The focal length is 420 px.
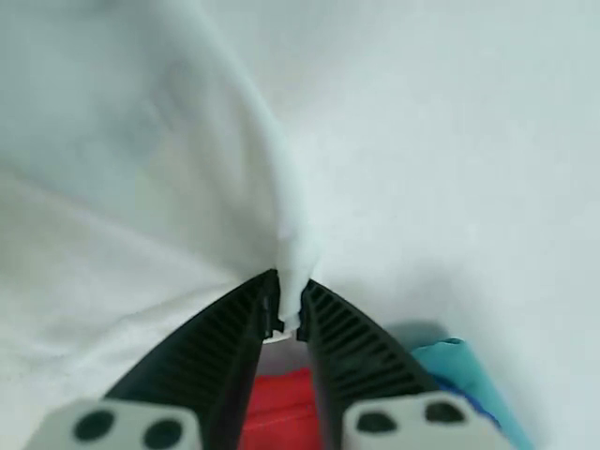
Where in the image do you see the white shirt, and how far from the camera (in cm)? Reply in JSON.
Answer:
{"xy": [188, 169], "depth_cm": 17.5}

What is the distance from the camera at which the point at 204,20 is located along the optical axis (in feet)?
0.52

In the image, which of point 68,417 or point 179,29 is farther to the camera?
point 179,29

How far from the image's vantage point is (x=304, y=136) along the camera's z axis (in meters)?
0.18

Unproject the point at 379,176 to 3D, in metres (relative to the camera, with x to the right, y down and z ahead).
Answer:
(0.031, -0.021, 0.185)

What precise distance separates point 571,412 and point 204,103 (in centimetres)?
25.9

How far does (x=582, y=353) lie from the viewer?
22.9cm

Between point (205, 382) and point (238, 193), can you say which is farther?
point (238, 193)

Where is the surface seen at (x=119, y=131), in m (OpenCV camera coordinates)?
(-0.076, -0.037, 0.170)

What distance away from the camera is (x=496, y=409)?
20.9cm

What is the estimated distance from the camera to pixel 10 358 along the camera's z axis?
0.658ft

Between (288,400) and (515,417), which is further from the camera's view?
(515,417)

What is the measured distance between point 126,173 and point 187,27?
6.3 cm

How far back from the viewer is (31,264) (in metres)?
0.19

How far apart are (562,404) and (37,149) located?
0.963ft

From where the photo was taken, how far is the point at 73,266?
18.8 centimetres

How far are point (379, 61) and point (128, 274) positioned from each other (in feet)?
0.46

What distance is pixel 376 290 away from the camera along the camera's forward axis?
20.5 centimetres
